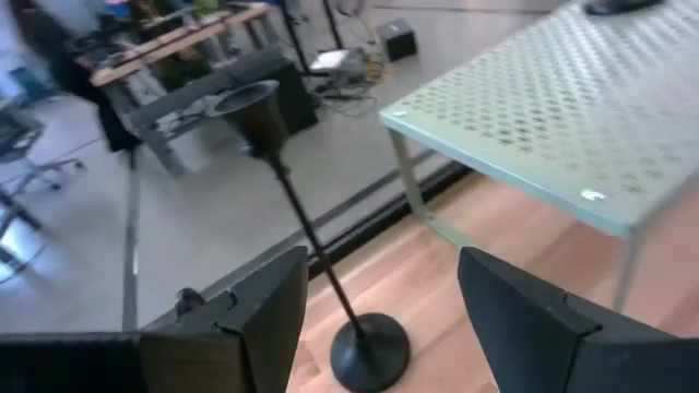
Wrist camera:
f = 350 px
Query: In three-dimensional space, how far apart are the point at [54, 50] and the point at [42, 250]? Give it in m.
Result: Roughly 1.36 meters in a straight line.
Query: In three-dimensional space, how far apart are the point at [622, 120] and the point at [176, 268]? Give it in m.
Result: Roughly 2.00 meters in a straight line.
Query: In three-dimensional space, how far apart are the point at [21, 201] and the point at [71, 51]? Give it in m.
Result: Roughly 1.89 meters in a straight line.
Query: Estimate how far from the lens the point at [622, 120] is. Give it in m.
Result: Maybe 0.22 meters.
